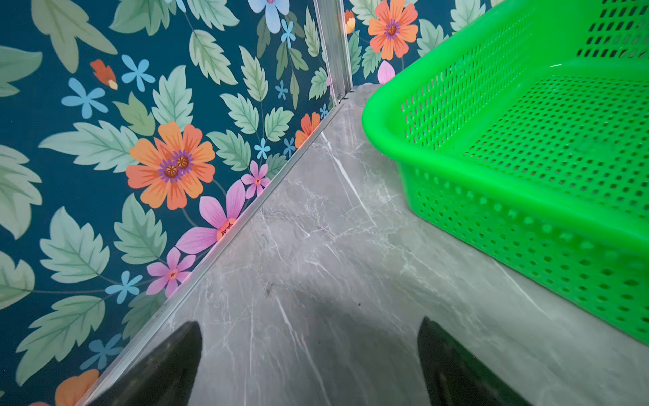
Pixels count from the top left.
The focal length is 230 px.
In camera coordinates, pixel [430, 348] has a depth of 87 millimetres.
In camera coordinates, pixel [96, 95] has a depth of 216 millimetres.
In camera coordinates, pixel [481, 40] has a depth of 239 millimetres.
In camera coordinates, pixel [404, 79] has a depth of 211 millimetres.
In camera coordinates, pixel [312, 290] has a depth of 202 millimetres.
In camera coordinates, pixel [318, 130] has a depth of 397 millimetres.
